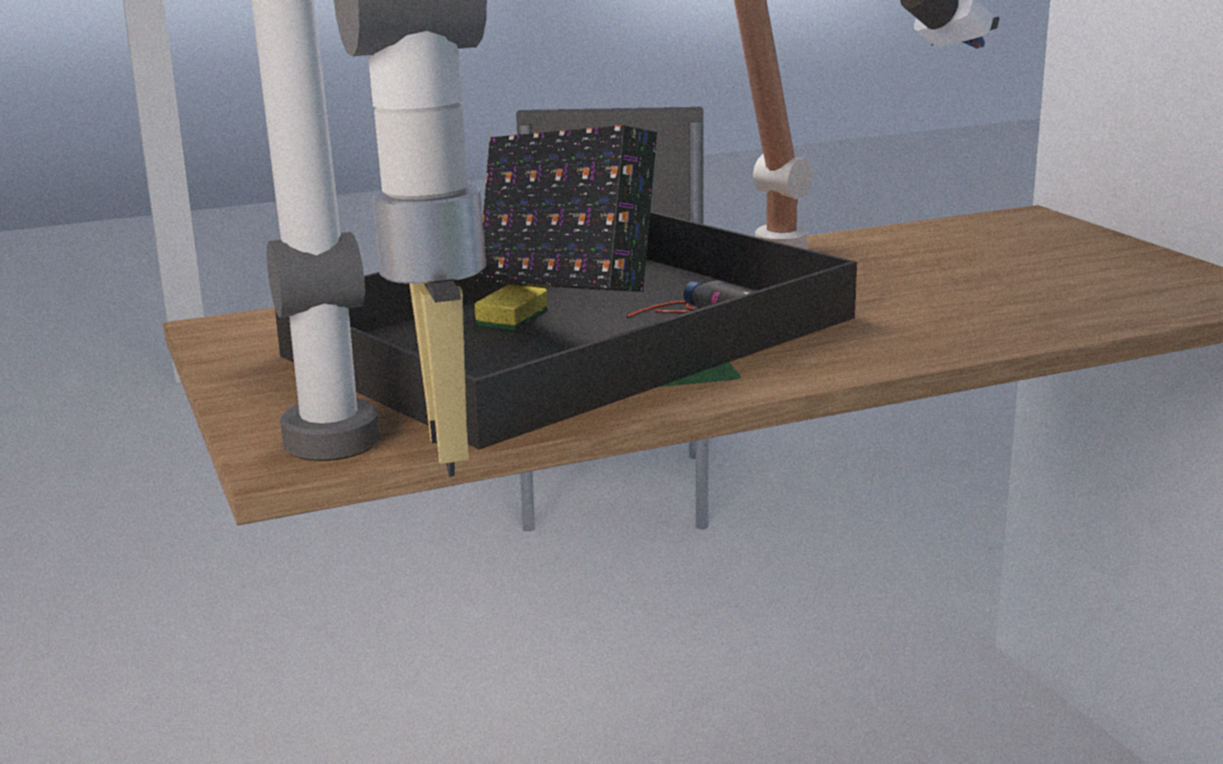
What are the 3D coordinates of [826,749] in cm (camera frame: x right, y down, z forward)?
(35.7, 60.9, 239.3)

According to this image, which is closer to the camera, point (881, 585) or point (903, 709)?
point (903, 709)

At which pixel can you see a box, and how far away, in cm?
(569,208), 173.3 cm

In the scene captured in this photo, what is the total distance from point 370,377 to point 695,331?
369 mm

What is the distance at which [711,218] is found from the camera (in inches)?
224.41

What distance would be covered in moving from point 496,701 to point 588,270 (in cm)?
110.8

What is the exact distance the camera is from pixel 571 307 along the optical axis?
6.243 feet

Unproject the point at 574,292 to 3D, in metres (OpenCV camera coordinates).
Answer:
(-0.050, -0.121, 1.962)

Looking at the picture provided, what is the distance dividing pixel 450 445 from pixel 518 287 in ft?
2.98

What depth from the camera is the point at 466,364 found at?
1.70 m

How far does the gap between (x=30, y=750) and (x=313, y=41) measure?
1.59 m

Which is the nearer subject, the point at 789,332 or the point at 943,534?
the point at 789,332

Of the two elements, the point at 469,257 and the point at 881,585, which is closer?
the point at 469,257

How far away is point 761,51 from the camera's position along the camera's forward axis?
77.64 inches

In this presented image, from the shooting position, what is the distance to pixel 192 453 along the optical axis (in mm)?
3609

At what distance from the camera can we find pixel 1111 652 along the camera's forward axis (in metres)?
2.38

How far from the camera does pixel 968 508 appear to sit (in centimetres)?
322.7

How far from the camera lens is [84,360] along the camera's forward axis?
4275 mm
